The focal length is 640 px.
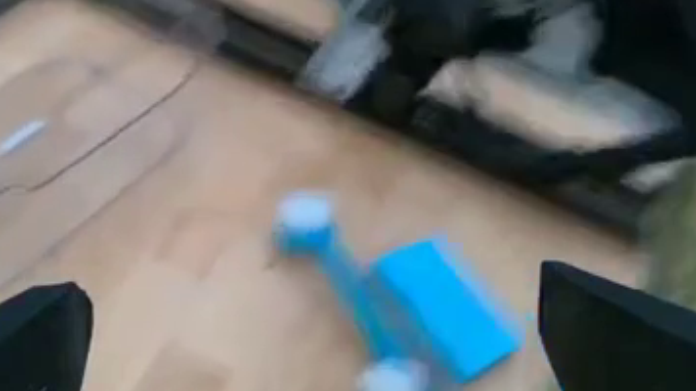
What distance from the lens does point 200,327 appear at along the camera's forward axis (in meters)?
0.413

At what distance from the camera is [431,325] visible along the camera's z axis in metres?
0.455

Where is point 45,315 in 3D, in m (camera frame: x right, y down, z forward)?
(-0.042, 0.017, 0.083)

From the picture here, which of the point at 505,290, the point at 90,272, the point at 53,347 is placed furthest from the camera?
the point at 505,290

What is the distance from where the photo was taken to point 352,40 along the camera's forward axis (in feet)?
2.112

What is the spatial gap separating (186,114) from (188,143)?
3.6cm

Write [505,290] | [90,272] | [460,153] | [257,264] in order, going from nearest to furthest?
[90,272] < [257,264] < [505,290] < [460,153]

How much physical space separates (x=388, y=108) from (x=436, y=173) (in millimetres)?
74

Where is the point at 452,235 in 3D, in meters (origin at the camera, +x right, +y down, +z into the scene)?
(0.083, 0.033, 0.541)

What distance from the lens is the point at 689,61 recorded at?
222mm

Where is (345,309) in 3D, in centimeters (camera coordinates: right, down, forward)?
(-0.4, 8.1, 45.9)

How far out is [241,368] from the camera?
0.404 meters

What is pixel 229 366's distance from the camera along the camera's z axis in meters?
0.402

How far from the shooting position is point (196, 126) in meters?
0.531

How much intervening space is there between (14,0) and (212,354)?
0.397 m

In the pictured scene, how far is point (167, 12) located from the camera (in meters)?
0.599

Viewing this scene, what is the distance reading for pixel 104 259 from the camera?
0.422 metres

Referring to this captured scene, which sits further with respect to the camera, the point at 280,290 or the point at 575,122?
the point at 575,122

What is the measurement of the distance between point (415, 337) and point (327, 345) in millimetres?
64

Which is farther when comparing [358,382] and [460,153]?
[460,153]

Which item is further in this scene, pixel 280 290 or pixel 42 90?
pixel 42 90

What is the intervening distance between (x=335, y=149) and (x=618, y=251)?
25.9cm

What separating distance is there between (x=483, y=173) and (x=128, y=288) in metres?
0.335
